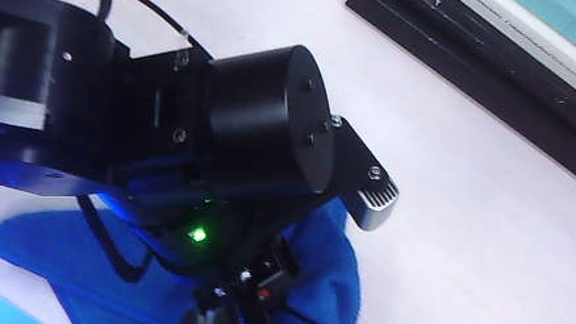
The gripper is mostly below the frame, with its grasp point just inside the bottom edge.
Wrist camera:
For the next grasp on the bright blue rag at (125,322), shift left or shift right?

Left.

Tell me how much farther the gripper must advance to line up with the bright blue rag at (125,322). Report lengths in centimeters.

17.2 centimeters.

